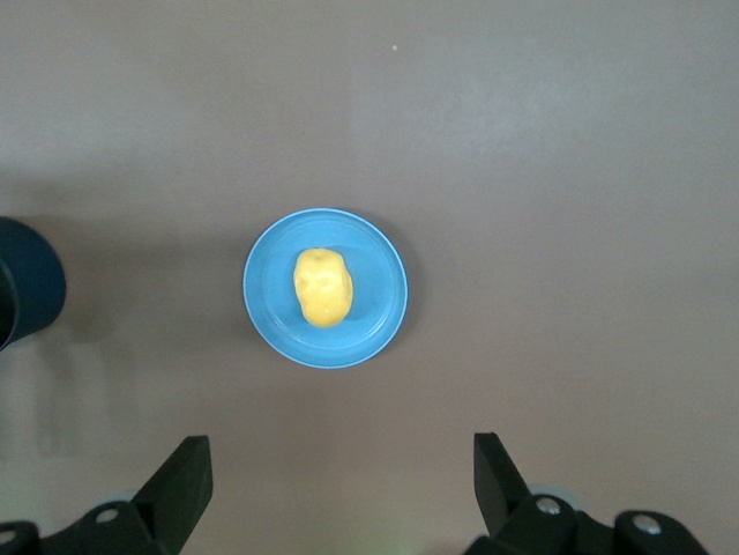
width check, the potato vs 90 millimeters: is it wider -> No
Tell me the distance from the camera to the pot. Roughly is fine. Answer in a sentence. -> Relative to the camera, the pot sits at a depth of 505 millimeters.
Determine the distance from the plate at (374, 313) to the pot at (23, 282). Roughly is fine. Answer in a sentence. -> The 3D distance between the plate and the pot comes to 405 millimeters.
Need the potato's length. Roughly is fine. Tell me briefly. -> The longest side of the potato is approximately 90 millimeters.
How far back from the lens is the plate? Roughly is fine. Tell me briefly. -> Measured from the camera, the plate is 543 millimeters away.
